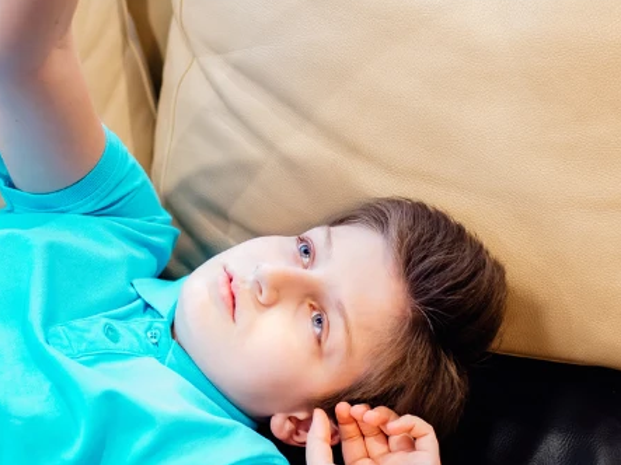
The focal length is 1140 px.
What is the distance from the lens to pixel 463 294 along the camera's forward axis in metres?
1.18

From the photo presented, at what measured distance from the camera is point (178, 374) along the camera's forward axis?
45.2 inches

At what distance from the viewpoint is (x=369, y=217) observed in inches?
47.6

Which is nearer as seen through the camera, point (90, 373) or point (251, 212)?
point (90, 373)

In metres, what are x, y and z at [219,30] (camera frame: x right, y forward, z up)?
(-0.11, 1.32, 0.24)

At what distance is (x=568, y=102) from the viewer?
1186mm

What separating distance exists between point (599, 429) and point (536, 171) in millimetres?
294

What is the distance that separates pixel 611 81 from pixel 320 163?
0.32m

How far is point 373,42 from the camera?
1.22 meters

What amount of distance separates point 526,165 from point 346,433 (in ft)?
1.10

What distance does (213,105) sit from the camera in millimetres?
1346

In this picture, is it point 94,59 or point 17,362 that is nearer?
point 17,362

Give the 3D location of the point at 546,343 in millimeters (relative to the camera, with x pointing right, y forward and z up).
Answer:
(261, 1293, -124)

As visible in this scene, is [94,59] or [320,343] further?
[94,59]

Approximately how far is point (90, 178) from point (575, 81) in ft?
1.67

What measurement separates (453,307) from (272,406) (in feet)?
0.69

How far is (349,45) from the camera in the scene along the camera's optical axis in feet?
4.02

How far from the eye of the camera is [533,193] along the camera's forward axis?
122 cm

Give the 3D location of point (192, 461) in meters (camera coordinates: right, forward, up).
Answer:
(-0.11, 1.08, -0.22)

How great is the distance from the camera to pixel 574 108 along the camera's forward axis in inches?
46.8

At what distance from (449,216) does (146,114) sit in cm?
46
